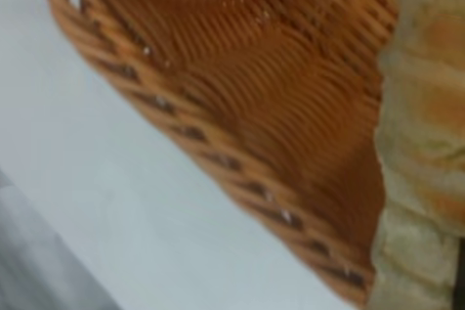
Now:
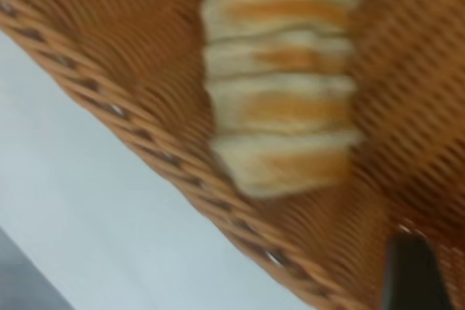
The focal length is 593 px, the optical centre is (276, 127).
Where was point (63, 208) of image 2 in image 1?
[191, 289]
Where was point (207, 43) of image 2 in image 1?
[380, 124]
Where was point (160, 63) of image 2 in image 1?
[320, 145]
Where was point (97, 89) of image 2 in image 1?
[263, 193]
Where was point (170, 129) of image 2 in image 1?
[344, 231]
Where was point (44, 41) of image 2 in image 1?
[205, 140]
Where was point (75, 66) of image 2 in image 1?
[240, 168]
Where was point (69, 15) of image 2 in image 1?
[225, 102]
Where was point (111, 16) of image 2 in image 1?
[264, 95]
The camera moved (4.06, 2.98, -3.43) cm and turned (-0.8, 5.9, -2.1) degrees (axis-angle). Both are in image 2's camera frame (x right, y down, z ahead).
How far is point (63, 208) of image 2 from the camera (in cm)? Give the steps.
In image 1: (191, 289)
Lens distortion: small
With the camera's turn undone = (191, 289) rotated by (0.8, -5.9, 2.1) degrees = (122, 279)
Shift in y = 279 − 208 = 71 px
Pixels from centre = 279 − 127 = 152 px
Depth = (focal length × move down − pixels from centre × move ahead) / shift = (593 × 2.98 − 152 × (-3.43)) / 71 = (1767.14 − (-521.36)) / 71 = 2288.5 / 71 = 32.2 cm
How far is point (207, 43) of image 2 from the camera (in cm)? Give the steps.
In image 1: (380, 124)
Lens distortion: small
With the camera's turn undone = (380, 124) rotated by (0.8, -5.9, 2.1) degrees = (318, 118)
Shift in x = 318 − 207 = 111 px
Pixels from centre = 318 − 276 = 42 px
Depth = (focal length × move right − pixels from centre × move ahead) / shift = (593 × 4.06 − 42 × (-3.43)) / 111 = (2407.58 − (-144.06)) / 111 = 2551.64 / 111 = 23.0 cm
